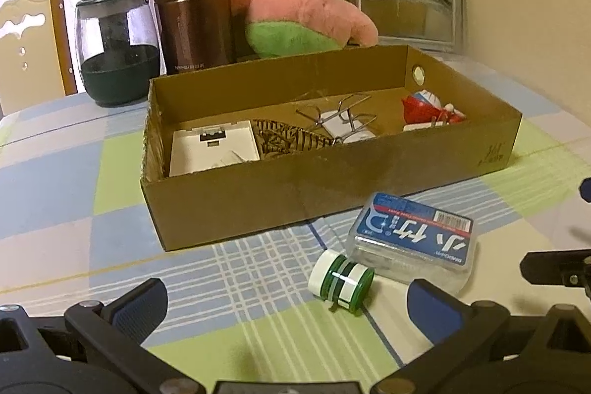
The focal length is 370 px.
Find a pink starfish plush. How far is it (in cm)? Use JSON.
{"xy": [308, 0], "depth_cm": 47.7}
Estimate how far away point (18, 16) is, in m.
0.836
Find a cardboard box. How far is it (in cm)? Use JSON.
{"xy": [328, 194], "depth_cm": 27.9}
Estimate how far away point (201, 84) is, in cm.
40.9
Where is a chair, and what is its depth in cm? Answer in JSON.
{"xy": [24, 50], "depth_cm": 89.5}
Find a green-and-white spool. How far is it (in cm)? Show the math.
Position in the image: (341, 289)
Opposite edges: (329, 304), (351, 261)
Apparent span = √((351 − 329)² + (304 − 261)²) = 48 px
True span ≈ 3.0 cm
Distance = focal length × true span ÷ apparent span = 370 × 3.0 ÷ 48 = 23.1 cm
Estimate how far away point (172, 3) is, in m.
0.441
